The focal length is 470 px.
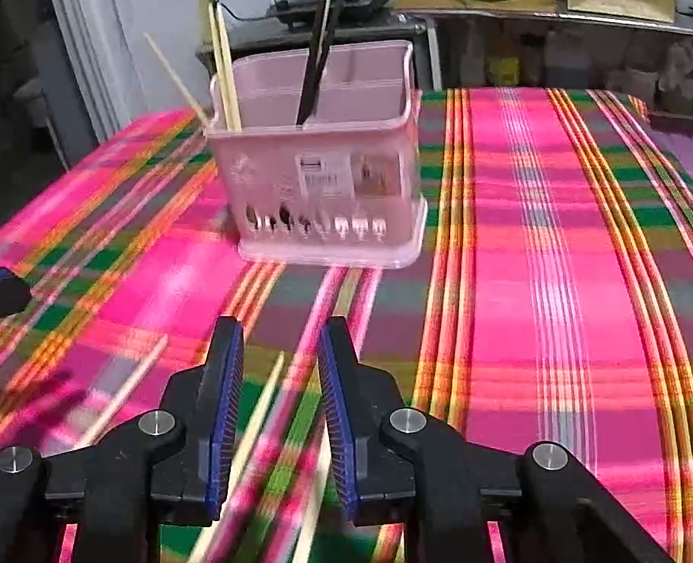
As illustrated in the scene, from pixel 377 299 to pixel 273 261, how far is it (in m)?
0.094

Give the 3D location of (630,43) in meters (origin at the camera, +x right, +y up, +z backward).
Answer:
(0.948, 0.700, -1.154)

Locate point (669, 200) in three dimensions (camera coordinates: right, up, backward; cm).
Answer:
(29.4, 5.8, -34.5)

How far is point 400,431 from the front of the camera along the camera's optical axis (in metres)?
0.085

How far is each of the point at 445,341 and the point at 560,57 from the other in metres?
1.392

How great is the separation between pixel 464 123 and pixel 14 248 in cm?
54.8

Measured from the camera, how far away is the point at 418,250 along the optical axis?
353 millimetres

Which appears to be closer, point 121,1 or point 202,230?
point 202,230

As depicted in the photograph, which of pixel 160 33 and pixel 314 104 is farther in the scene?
pixel 160 33

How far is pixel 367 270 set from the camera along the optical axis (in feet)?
1.126

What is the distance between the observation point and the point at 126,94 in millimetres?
1164

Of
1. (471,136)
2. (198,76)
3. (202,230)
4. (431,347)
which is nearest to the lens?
(431,347)

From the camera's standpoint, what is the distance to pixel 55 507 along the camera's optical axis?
60mm

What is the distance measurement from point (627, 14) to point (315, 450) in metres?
1.218

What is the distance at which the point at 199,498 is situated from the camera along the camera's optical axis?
0.217ft

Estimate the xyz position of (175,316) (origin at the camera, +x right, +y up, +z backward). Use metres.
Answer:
(-0.124, -0.028, -0.329)

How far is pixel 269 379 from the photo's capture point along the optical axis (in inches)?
10.87

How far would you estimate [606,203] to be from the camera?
1.188ft

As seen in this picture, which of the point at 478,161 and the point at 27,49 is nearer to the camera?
the point at 478,161

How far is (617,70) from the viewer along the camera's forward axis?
47.89 inches

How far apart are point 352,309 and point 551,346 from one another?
13.2 cm

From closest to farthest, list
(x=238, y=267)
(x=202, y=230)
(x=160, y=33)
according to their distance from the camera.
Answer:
(x=238, y=267)
(x=202, y=230)
(x=160, y=33)

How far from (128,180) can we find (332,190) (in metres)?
0.339
